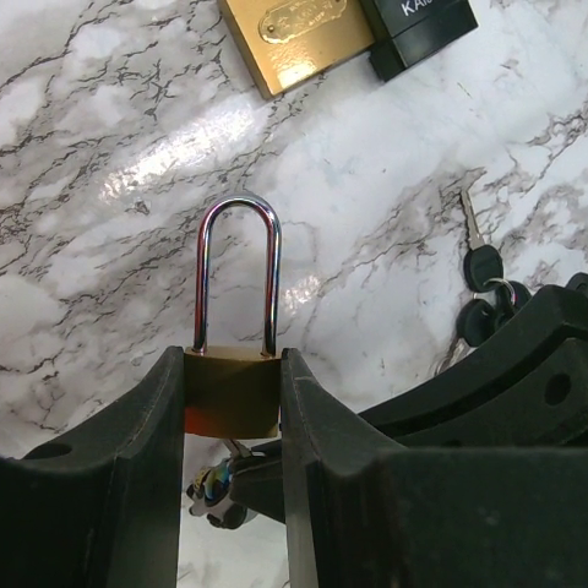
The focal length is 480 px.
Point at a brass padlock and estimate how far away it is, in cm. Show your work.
Pixel: (233, 382)
Edge pixels: (232, 195), (232, 437)
Apparent size = 437 - 195 = 242 px
Physical size: about 7.2 cm
Distance = focal length * physical size / apparent size = 480 * 7.2 / 242 = 14.3 cm
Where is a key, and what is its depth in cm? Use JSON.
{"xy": [483, 263], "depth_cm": 29.0}
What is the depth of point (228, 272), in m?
0.23
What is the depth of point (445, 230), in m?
0.28
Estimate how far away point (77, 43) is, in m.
0.20
